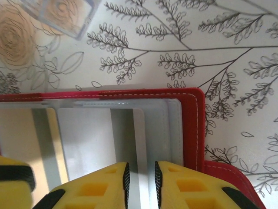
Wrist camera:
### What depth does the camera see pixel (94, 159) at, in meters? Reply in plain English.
Pixel (94, 159) appears at a camera distance of 0.103 meters.

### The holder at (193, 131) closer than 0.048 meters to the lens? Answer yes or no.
no

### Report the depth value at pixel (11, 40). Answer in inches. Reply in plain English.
The distance from the camera to pixel (11, 40) is 4.5 inches.

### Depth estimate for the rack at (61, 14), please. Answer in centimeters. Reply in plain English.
From where the picture was taken, the rack at (61, 14) is about 9.9 centimeters away.

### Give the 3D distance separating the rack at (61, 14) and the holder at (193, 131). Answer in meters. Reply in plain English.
A straight line from the rack at (61, 14) to the holder at (193, 131) would be 0.100 meters long.

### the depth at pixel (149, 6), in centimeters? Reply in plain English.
The camera sees pixel (149, 6) at a depth of 8.5 centimeters.

